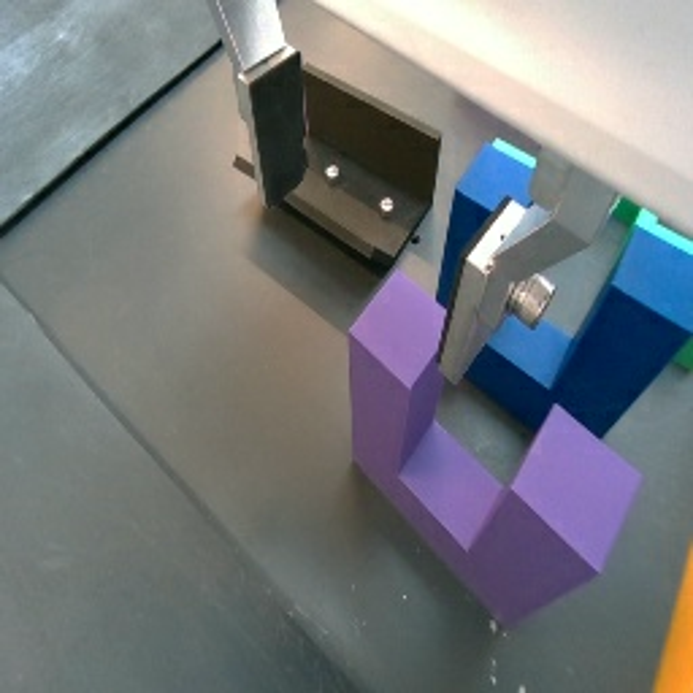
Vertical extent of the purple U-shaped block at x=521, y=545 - 10.0 centimeters
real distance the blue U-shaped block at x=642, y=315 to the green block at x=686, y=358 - 13.2 centimeters
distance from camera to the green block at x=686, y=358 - 25.3 centimeters
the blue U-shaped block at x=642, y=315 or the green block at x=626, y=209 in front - the blue U-shaped block
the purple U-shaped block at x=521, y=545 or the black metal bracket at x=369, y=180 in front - the purple U-shaped block
